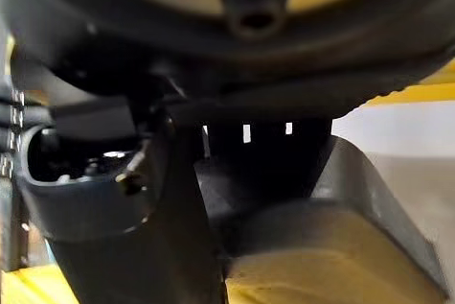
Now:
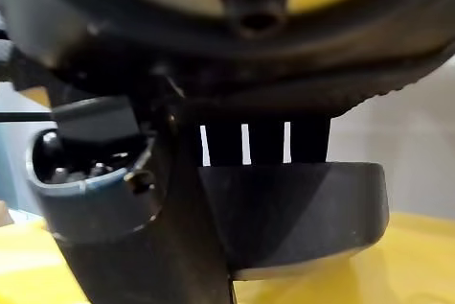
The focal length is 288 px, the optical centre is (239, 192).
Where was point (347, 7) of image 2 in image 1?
on the gripper
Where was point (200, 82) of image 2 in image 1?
on the gripper
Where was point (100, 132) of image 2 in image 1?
on the gripper
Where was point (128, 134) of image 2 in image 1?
on the gripper
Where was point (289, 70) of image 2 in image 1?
on the gripper
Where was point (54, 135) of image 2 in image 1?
on the gripper
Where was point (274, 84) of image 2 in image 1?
on the gripper
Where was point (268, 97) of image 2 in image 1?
on the gripper
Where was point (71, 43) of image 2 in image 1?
on the gripper
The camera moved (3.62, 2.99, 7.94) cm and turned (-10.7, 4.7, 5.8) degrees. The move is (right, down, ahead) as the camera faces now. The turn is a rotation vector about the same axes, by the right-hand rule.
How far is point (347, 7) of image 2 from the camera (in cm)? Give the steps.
Match in image 1: it moves with the camera, so can't triangulate
Depth by eye ≈ 4.9 cm
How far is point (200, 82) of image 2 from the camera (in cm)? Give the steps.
Match in image 1: it moves with the camera, so can't triangulate
Depth by eye ≈ 6.4 cm
